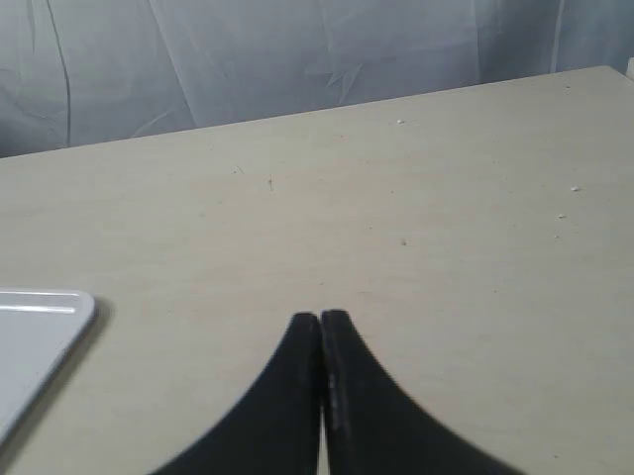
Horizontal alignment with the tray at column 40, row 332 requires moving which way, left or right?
Going by the photo, left.

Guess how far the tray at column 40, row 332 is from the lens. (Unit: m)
Close to 0.395 metres.

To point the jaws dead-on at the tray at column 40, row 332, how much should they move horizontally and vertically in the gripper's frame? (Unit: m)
Go 0.220 metres to the left and 0.150 metres down.

